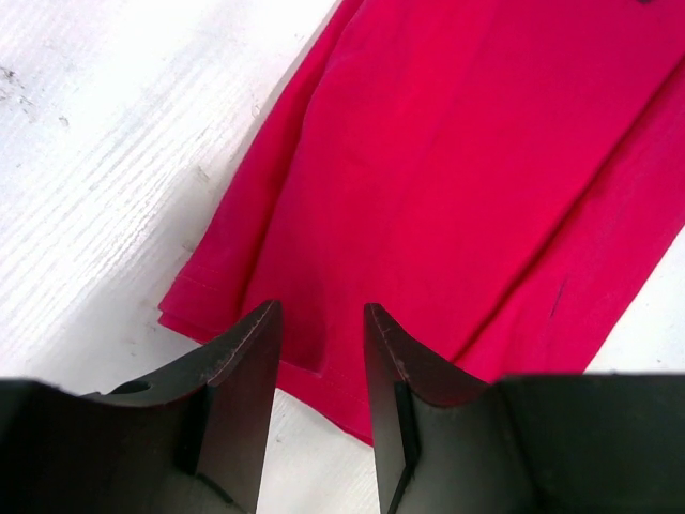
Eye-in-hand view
distance camera to point (195, 307)	16.9 cm
farther one between point (187, 403) and point (51, 161)	point (51, 161)
sensor-to-point (122, 165) distance	15.9 cm
point (346, 79) distance from point (122, 165)	9.4 cm
point (48, 174) depth (from camera)	15.2 cm
